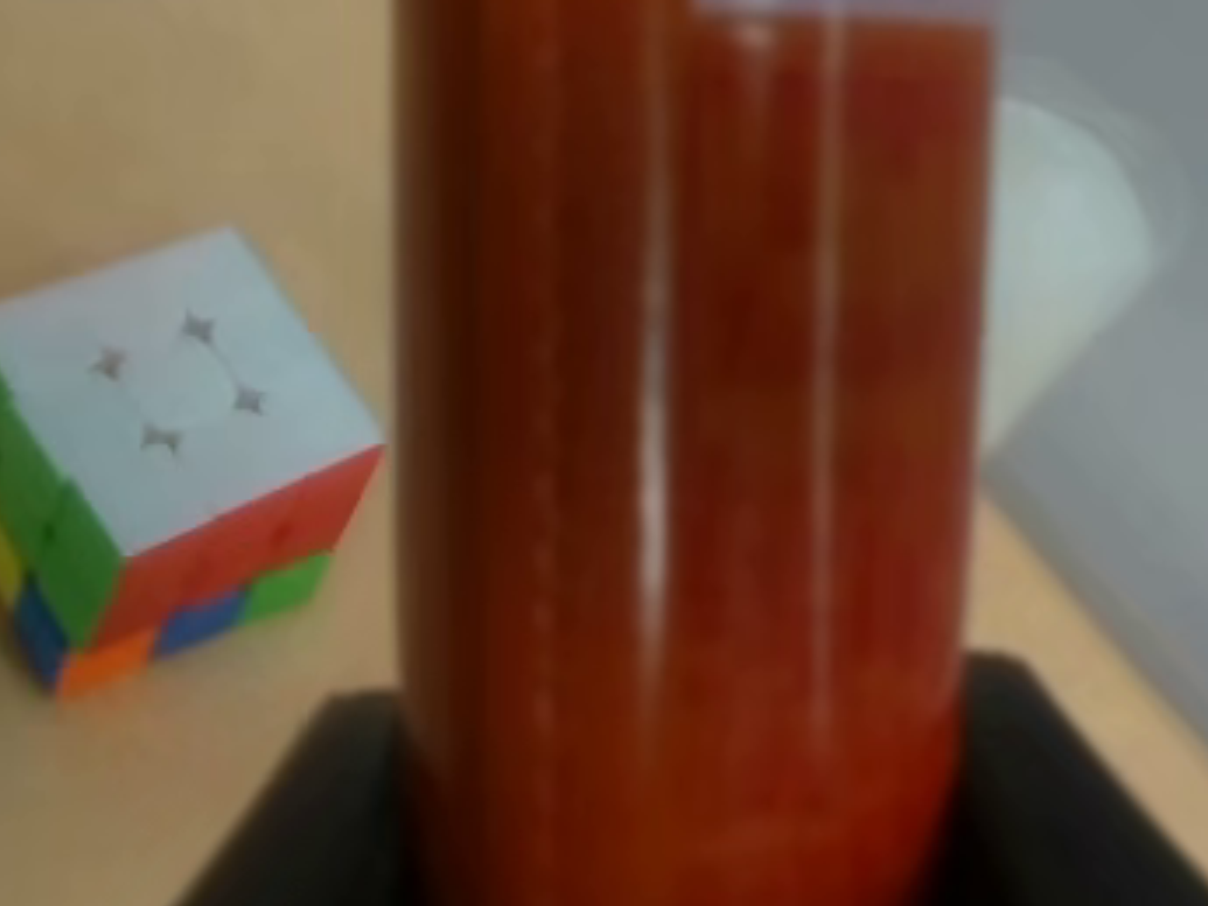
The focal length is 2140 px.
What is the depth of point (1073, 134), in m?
0.392
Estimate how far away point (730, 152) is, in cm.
8.9
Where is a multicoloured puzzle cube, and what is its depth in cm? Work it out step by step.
Position in the image: (152, 459)
Edge pixels: (86, 276), (226, 627)
Apparent size = √((226 - 86)² + (627 - 276)²) = 378 px
Actual size ≈ 7.3 cm
Depth = focal length × actual size / apparent size = 2140 × 7.3 / 378 = 41.3 cm
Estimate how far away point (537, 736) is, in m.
0.094
